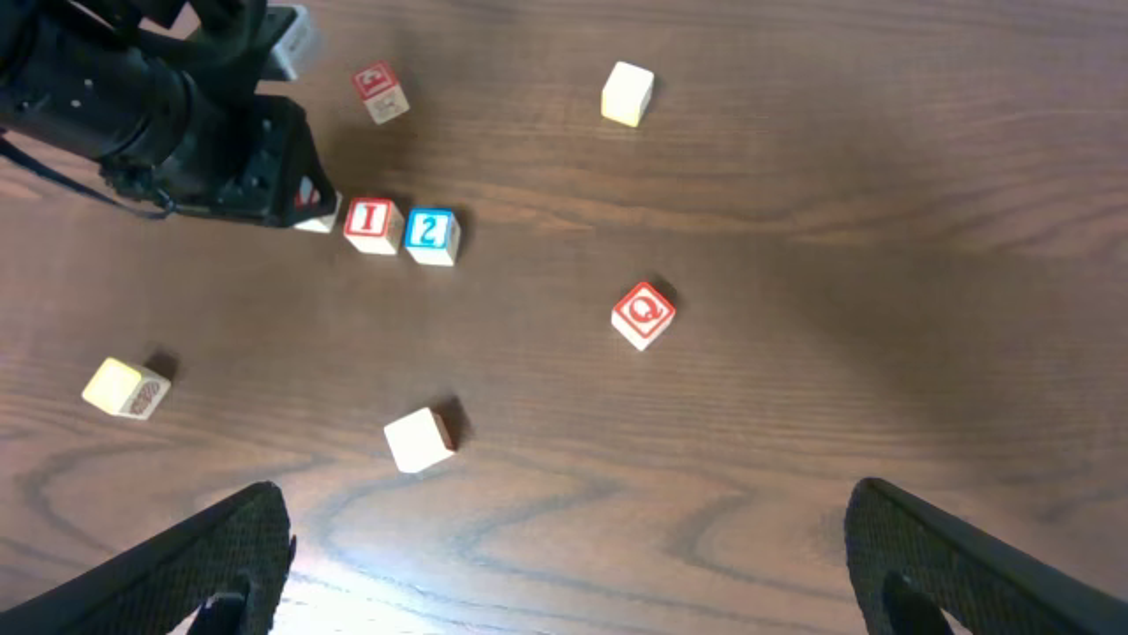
Ignore everything else; how wide is the block at column 644, row 311 (centimeters)? Just the number.
Answer:
3.6
What's the depth to the block at column 644, row 311 (centimeters)? Just the number.
Answer:
37.3
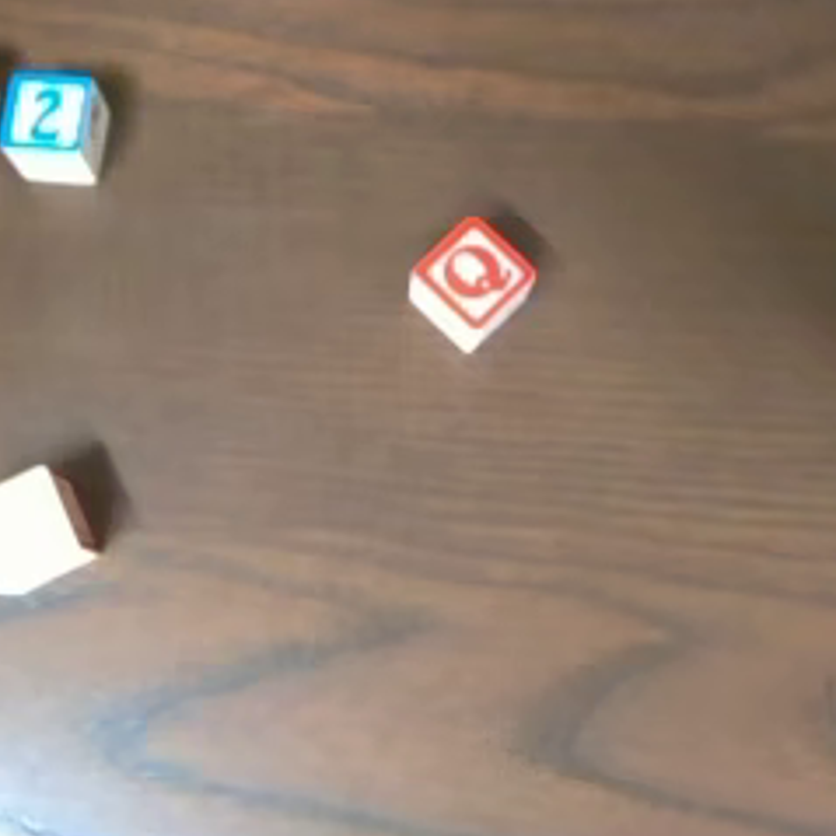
What's the depth to the block at column 473, row 274 (centimeters)? Just the number.
Answer:
37.3
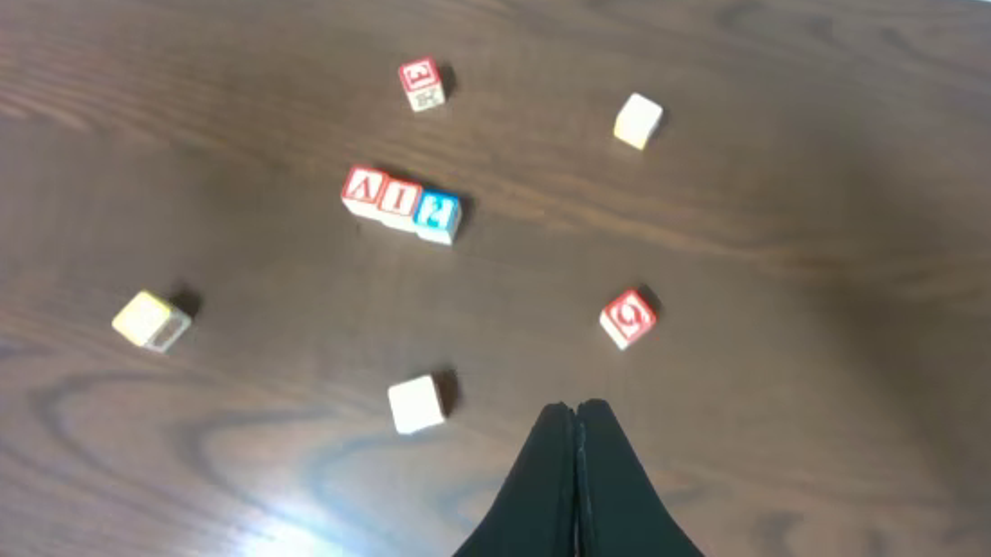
What's the depth to the block at column 150, row 321 (centimeters)? Just the number.
Answer:
42.2
